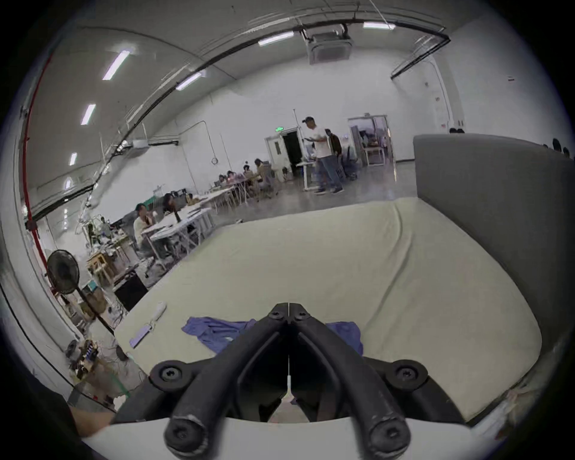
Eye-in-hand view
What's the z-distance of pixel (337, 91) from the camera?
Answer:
Roughly 5.06 m
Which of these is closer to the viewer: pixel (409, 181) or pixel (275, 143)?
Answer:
Pixel (409, 181)
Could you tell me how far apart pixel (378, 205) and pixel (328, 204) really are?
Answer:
Roughly 2.01 m
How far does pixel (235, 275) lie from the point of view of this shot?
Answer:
Roughly 0.85 m
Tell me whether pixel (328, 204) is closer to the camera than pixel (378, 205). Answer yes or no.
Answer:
No
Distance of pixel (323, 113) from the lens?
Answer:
Roughly 5.63 m
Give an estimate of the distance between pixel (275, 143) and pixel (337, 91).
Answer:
Roughly 3.43 m
